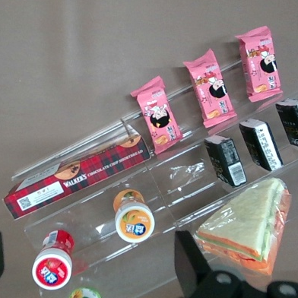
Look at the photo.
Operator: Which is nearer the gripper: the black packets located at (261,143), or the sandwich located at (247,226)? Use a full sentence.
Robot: Between the black packets located at (261,143) and the sandwich located at (247,226), my fingertips are closest to the sandwich.
